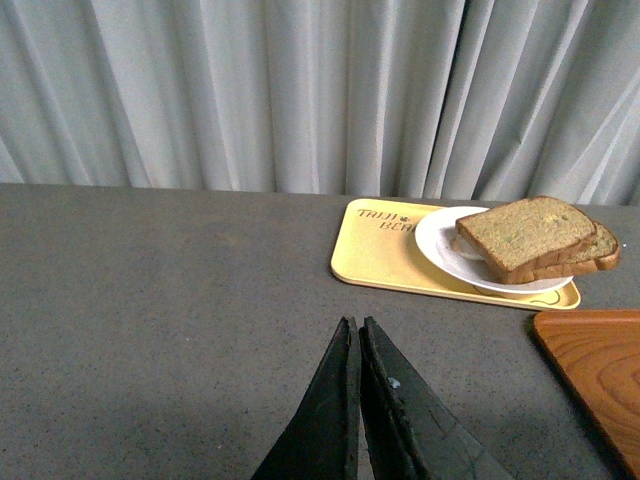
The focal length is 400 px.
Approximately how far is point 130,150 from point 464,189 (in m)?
0.59

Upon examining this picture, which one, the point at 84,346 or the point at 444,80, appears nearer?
the point at 84,346

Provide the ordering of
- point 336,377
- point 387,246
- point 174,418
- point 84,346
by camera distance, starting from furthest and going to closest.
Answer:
1. point 387,246
2. point 84,346
3. point 174,418
4. point 336,377

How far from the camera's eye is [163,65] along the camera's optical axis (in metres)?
0.63

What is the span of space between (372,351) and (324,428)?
2.4cm

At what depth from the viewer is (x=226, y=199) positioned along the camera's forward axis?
28.30 inches

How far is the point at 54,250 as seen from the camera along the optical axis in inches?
22.38

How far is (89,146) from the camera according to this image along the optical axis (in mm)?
709

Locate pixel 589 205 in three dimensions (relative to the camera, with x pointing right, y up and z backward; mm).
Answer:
(483, 72, -708)

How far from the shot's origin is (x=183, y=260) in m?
0.55

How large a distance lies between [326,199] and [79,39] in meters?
0.46

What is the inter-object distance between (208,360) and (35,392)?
15.7cm

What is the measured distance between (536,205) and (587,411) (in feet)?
0.89

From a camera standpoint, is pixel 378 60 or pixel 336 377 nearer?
pixel 336 377

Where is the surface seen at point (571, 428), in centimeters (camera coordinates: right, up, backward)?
(21.6, -15.7, -33.9)

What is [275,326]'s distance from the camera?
1.442ft

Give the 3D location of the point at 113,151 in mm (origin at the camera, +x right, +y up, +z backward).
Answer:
(-372, 170, -715)

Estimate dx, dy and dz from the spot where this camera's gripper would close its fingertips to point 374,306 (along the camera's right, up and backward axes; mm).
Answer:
(56, -50, -368)

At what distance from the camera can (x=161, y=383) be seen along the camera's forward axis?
0.37 meters

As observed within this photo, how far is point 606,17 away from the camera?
1.786 feet

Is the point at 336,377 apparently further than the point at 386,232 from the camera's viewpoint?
No

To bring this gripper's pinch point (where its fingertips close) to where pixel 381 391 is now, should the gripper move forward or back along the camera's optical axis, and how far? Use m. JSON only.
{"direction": "back", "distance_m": 0.026}

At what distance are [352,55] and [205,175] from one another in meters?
0.32

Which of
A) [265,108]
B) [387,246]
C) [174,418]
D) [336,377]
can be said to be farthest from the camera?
[265,108]

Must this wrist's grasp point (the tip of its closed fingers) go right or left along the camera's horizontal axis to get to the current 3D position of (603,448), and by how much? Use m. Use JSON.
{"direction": "right", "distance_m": 0.224}

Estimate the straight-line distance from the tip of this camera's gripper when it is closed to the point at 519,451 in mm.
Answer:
306

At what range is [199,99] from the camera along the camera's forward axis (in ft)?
2.08
